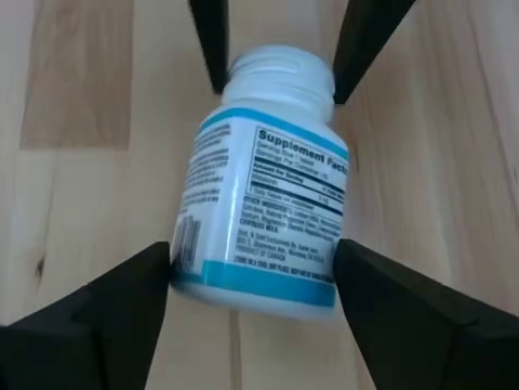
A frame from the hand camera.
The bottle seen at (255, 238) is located 0.7 inches from the end effector's fingertips.
